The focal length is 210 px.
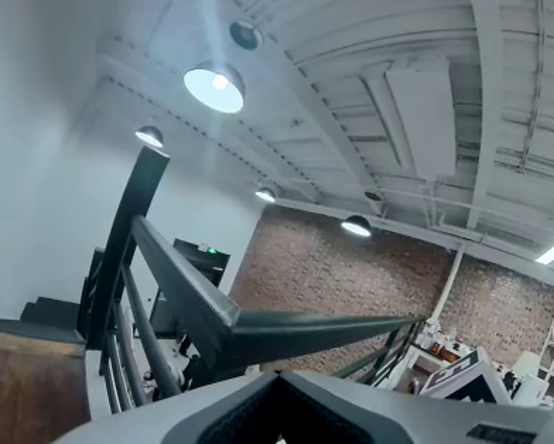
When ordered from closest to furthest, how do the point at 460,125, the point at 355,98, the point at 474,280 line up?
the point at 460,125
the point at 355,98
the point at 474,280

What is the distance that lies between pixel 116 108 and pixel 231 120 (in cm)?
263.7

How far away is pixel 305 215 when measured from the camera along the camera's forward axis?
631.3 centimetres

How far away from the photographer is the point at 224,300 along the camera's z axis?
0.299 metres

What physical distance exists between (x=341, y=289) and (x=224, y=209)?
409.7cm

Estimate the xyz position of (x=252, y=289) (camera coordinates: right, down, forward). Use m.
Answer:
(-0.807, 2.139, 6.575)

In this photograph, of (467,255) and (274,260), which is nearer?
(467,255)

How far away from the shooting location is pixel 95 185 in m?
3.985

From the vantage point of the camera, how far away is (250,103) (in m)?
3.451

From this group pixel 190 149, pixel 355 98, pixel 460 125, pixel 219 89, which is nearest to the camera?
pixel 219 89

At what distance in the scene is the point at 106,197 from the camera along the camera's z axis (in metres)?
4.204

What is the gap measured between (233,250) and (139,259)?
303.3 centimetres

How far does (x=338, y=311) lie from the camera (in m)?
4.500

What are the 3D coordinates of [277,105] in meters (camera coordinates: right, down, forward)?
(0.006, -1.823, 3.228)

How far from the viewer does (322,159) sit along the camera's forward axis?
4.313 meters

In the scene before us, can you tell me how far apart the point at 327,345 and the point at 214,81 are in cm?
182.2

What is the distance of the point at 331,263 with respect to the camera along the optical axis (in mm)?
5148

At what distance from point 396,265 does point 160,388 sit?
475.2cm

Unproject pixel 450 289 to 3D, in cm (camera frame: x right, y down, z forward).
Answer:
(330.5, 114.9, 323.9)

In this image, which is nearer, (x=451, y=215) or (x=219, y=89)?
(x=219, y=89)

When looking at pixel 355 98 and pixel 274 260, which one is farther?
pixel 274 260

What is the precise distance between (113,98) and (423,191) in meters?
6.365

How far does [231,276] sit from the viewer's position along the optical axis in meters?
7.268
